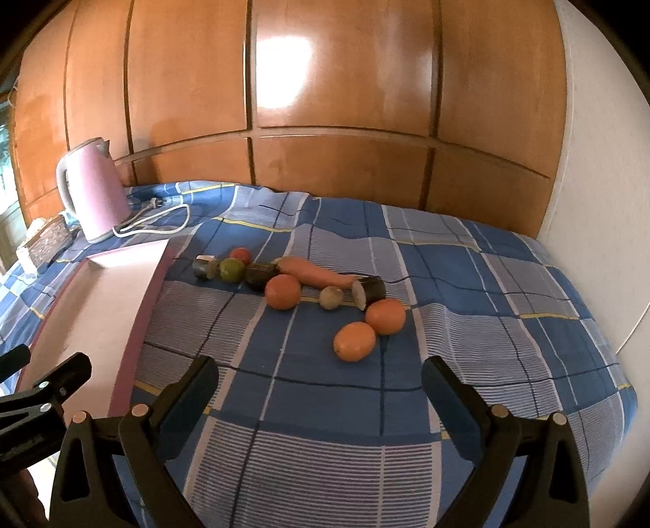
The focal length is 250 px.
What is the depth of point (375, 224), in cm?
43.4
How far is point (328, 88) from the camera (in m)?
0.383
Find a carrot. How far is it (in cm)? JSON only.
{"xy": [313, 273], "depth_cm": 29.7}
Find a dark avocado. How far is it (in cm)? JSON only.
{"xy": [260, 274], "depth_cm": 29.0}
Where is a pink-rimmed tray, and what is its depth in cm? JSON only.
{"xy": [137, 320], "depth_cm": 20.6}
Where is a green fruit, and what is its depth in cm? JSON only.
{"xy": [232, 269], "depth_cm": 29.1}
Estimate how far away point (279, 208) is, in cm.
44.1
